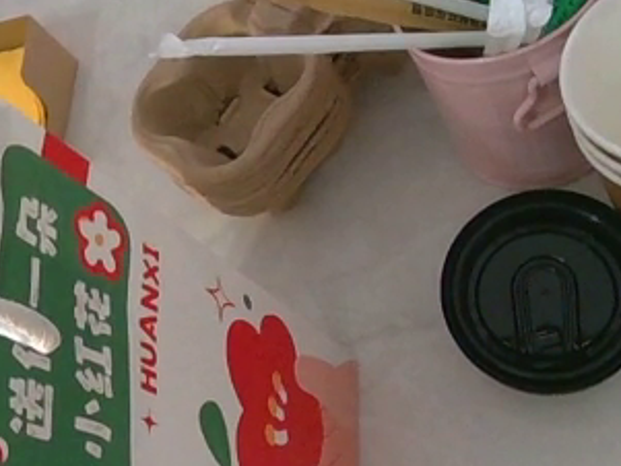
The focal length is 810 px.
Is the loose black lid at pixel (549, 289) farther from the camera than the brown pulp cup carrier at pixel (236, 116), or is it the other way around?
the brown pulp cup carrier

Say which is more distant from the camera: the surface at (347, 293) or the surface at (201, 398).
the surface at (347, 293)

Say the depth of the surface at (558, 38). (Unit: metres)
0.336m

